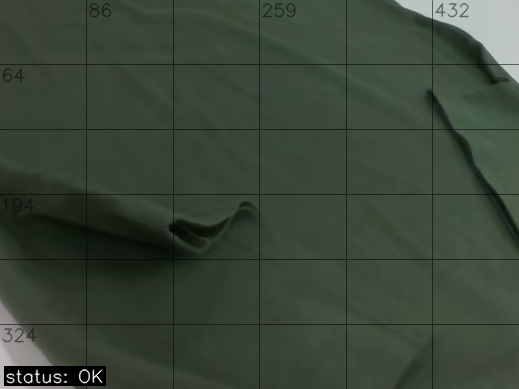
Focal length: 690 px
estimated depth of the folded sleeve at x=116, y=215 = 29.0 centimetres
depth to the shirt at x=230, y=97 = 43.9 centimetres
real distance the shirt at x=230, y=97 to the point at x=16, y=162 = 15.4 centimetres
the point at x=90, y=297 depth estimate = 27.4 centimetres
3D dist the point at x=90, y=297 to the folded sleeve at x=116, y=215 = 3.6 centimetres
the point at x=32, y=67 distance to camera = 40.2 centimetres
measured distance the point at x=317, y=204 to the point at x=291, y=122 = 8.4 centimetres
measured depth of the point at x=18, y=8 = 45.5 centimetres
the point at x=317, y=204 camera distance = 37.0 centimetres
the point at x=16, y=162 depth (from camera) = 32.8 centimetres
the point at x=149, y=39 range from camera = 47.3 centimetres
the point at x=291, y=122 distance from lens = 43.5 centimetres
